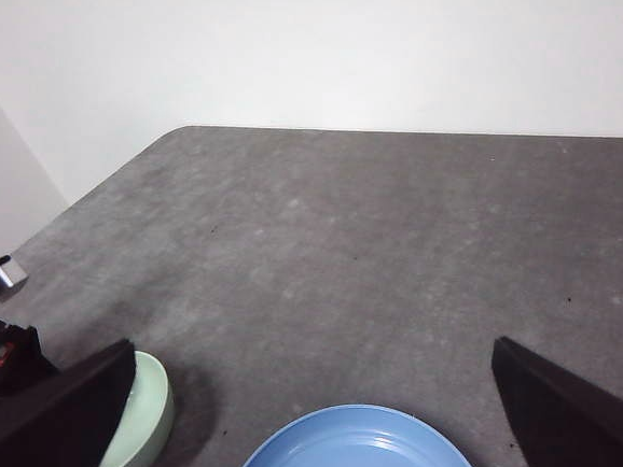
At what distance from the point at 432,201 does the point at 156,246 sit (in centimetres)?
41.6

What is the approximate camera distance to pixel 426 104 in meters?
0.785

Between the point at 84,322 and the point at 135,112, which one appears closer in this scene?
the point at 84,322

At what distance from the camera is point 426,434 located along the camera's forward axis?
387 mm

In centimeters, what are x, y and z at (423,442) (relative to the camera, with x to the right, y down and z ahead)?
(9.0, 16.9, 39.1)

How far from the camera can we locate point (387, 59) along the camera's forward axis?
0.767 metres

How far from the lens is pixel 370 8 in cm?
72.7

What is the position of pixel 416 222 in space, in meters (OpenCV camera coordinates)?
(0.138, -0.015, 0.637)

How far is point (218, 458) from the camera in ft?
1.456

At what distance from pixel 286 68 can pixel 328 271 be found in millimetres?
439

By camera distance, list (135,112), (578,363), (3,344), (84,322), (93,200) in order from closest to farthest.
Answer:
(578,363), (3,344), (84,322), (93,200), (135,112)

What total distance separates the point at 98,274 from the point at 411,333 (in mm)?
480

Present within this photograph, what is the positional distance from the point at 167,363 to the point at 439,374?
0.299 m

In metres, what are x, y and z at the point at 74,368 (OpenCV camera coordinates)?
(-0.050, 0.029, 0.104)

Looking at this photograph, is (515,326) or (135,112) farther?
(135,112)

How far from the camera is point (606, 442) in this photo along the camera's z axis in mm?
80

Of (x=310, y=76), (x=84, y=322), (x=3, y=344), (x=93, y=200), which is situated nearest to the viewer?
(x=3, y=344)

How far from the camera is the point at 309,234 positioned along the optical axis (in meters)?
0.677

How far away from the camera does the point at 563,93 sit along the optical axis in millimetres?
666

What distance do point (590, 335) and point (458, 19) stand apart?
45.6 cm

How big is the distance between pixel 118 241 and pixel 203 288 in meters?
0.232

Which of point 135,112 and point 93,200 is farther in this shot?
point 135,112

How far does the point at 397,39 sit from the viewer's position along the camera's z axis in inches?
29.04
